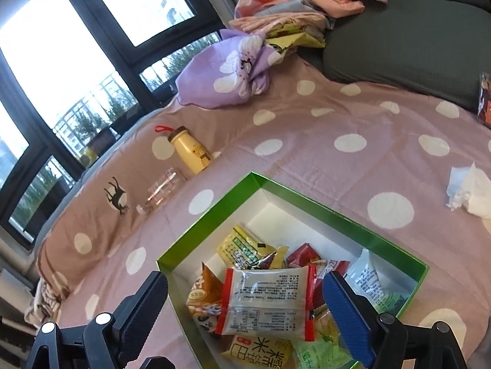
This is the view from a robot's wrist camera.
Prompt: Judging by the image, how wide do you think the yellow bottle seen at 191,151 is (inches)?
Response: 2.7 inches

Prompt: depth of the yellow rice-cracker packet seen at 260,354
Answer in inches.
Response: 7.2 inches

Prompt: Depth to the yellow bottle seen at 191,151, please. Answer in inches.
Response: 21.9 inches

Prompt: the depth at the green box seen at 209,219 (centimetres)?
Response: 31.7 centimetres

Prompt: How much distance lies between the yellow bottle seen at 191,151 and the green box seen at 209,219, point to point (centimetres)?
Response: 31.0 centimetres

